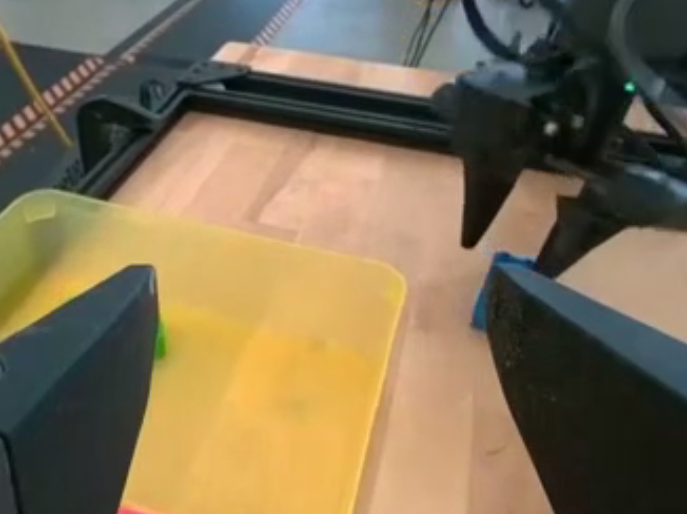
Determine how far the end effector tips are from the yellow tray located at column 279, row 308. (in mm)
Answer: It's 328 mm.
